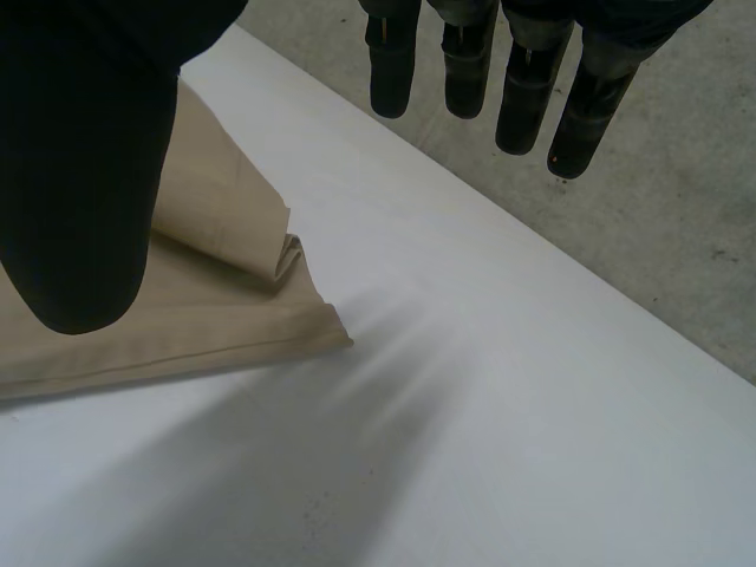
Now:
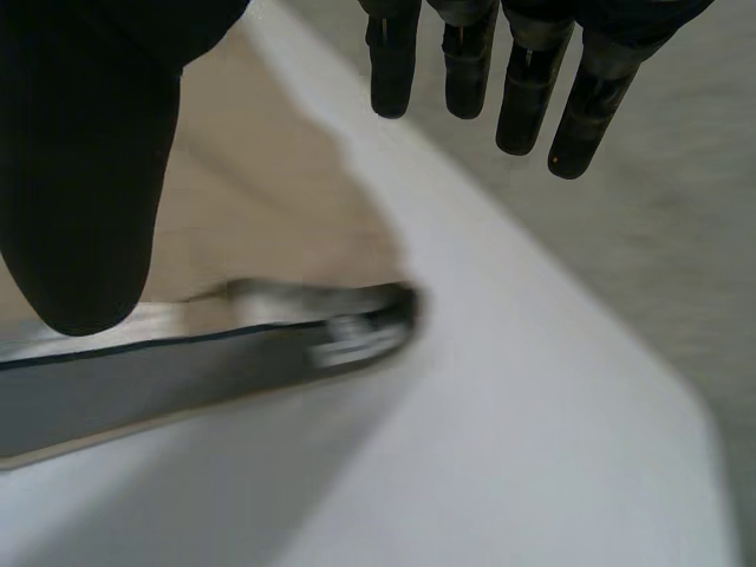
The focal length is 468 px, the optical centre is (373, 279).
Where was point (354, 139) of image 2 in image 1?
[386, 180]
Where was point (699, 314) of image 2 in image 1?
out of view
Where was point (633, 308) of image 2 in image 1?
[717, 334]
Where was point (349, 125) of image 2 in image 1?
[377, 166]
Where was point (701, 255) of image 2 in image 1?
out of view
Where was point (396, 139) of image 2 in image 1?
[426, 178]
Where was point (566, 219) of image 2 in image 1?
[623, 243]
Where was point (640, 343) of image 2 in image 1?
[733, 373]
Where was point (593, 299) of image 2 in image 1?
[668, 328]
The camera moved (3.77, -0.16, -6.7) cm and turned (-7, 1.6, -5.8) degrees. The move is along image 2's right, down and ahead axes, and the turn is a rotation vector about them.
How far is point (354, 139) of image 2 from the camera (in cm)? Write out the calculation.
Match in image 1: (386, 180)
Lens distortion: small
Corrected for the turn = (386, 180) rotated by (7, -1.6, 5.8) degrees = (386, 120)
Disparity in x = 386 − 354 = 32 px
Pixels from centre = 386 − 373 = 13 px
Depth = (focal length × move right − pixels from centre × move ahead) ÷ disparity = (468 × 3.77 − 13 × (-6.7)) ÷ 32 = (1764.36 − (-87.1)) ÷ 32 = 1851.46 ÷ 32 = 57.9 cm
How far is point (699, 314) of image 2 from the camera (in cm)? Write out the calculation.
Match in image 1: out of view, so can't triangulate
Depth ≈ 63.1 cm
